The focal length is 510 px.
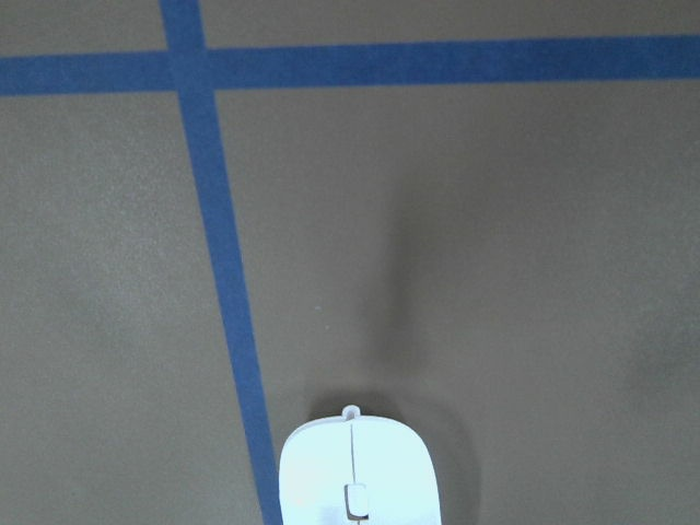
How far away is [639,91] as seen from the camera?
0.13m

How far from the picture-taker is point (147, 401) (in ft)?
0.63

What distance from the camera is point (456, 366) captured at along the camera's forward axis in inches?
6.86

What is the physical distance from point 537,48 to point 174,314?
5.33 inches

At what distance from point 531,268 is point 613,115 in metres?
0.05

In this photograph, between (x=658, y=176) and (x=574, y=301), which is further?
(x=574, y=301)

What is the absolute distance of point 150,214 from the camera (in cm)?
15.6

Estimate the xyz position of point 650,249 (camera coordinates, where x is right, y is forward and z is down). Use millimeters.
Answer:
(88, 148, -4)

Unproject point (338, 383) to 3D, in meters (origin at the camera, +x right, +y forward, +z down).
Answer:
(-0.004, 0.181, 0.042)

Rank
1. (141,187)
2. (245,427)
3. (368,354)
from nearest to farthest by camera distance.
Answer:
(141,187)
(368,354)
(245,427)

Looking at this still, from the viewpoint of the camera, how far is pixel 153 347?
0.591ft

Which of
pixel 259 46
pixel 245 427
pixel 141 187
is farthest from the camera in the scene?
pixel 245 427

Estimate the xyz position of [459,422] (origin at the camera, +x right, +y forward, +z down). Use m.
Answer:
(0.040, 0.186, 0.058)

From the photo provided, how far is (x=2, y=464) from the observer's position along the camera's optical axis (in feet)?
0.72

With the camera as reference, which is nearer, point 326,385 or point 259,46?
point 259,46

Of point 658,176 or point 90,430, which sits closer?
point 658,176

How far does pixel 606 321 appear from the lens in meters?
0.16

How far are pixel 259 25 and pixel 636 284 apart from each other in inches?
5.14

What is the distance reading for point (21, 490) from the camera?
0.741 feet

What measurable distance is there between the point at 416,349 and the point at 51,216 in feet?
0.41

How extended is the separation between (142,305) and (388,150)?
98mm

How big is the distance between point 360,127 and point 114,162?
73mm

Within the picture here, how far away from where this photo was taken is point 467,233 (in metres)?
0.15
